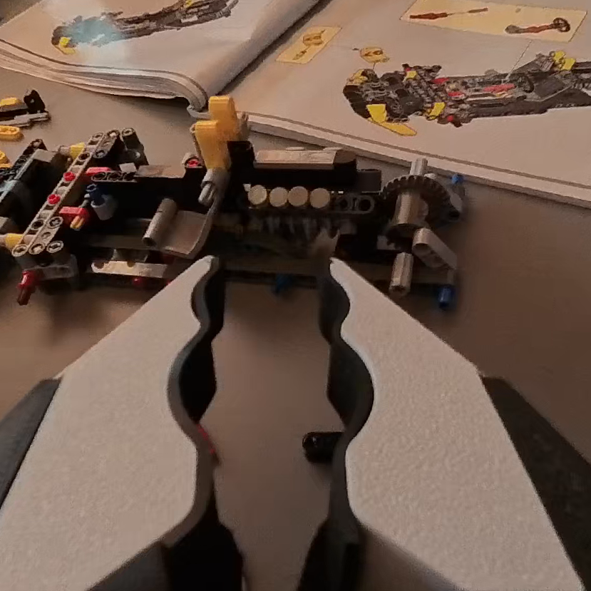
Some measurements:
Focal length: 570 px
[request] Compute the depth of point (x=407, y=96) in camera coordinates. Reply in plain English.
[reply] Point (x=407, y=96) has a depth from the camera of 311 mm.
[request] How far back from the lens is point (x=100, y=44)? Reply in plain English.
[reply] The picture puts point (x=100, y=44) at a depth of 421 mm.
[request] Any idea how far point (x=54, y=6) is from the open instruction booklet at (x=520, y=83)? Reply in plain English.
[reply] As the crow flies, point (x=54, y=6) to the open instruction booklet at (x=520, y=83) is 390 mm.
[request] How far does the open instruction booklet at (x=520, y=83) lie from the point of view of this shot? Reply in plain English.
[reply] From the viewpoint of this photo, the open instruction booklet at (x=520, y=83) is 304 mm away.
